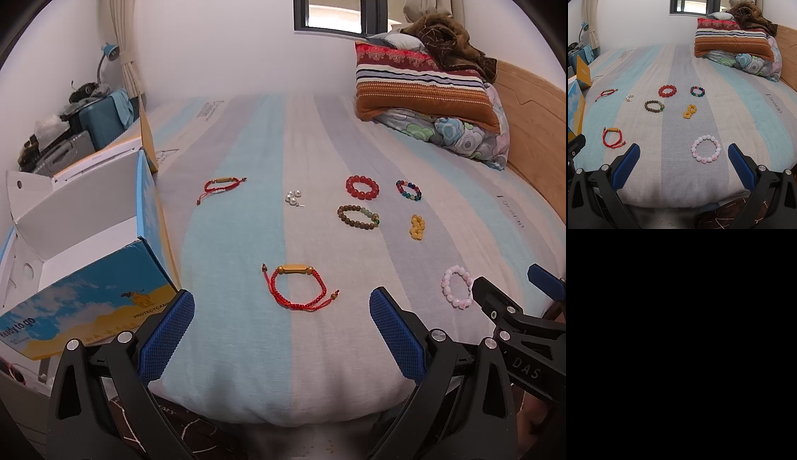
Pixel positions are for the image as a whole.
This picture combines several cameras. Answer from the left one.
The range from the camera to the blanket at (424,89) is 581 millimetres.
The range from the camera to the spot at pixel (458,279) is 242 millimetres.
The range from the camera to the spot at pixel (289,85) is 1045 millimetres.
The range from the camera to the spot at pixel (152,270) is 170 millimetres.
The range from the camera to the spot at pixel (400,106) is 697 millimetres.
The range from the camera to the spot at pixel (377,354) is 185 millimetres.
